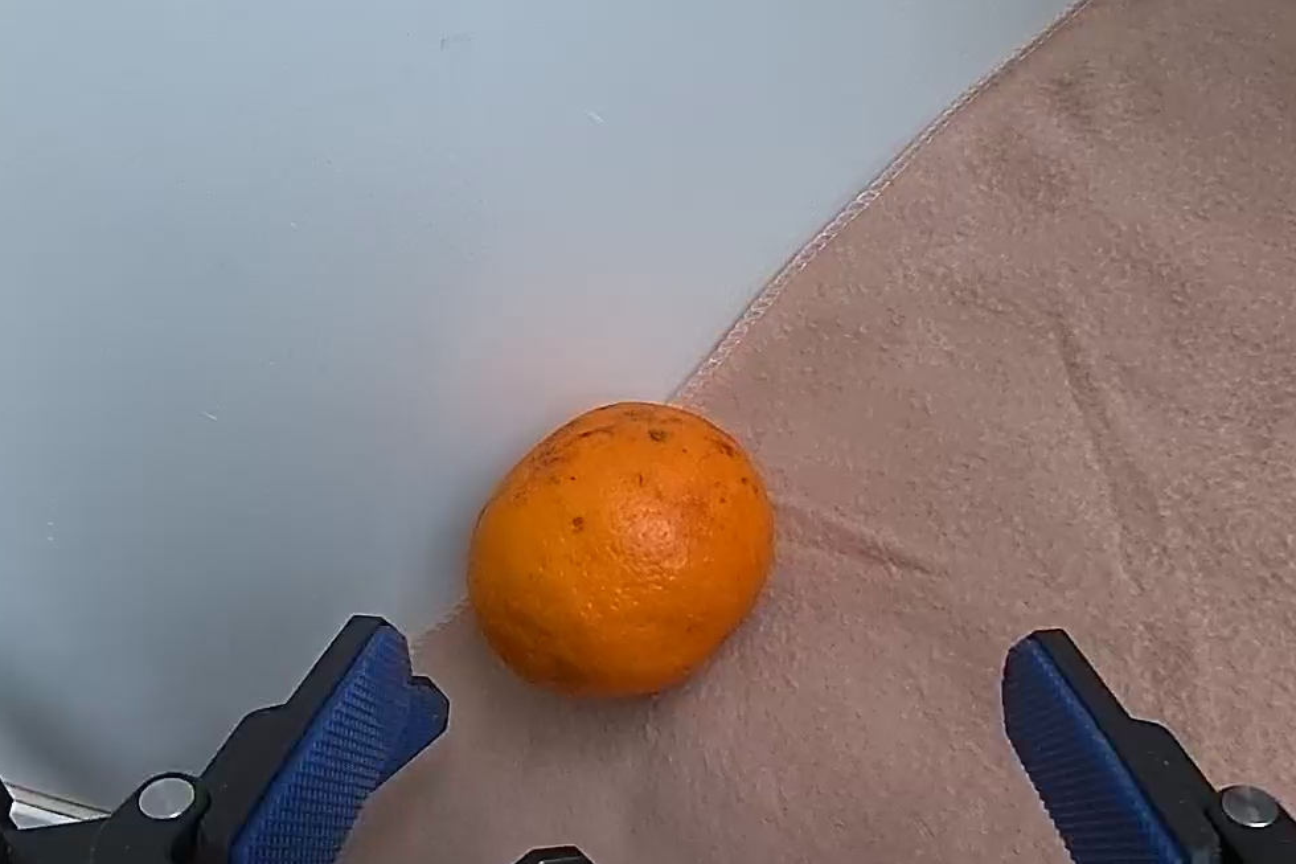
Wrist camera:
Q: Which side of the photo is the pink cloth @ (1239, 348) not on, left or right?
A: left
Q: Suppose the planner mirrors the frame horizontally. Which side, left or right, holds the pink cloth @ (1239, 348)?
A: left
